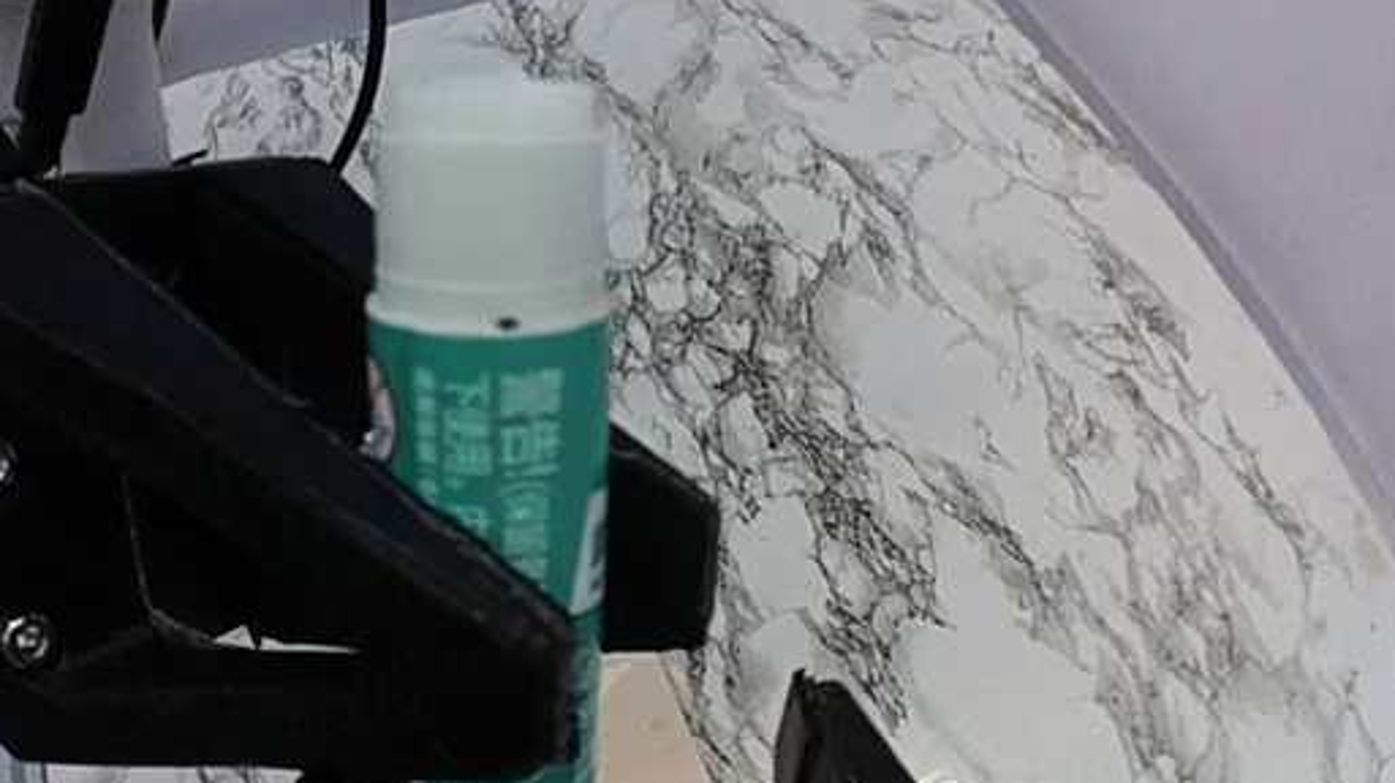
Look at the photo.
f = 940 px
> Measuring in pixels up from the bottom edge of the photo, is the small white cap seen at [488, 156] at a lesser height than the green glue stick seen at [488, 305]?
no
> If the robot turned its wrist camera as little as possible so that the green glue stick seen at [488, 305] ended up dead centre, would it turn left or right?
left
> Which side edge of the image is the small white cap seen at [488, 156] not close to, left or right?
right
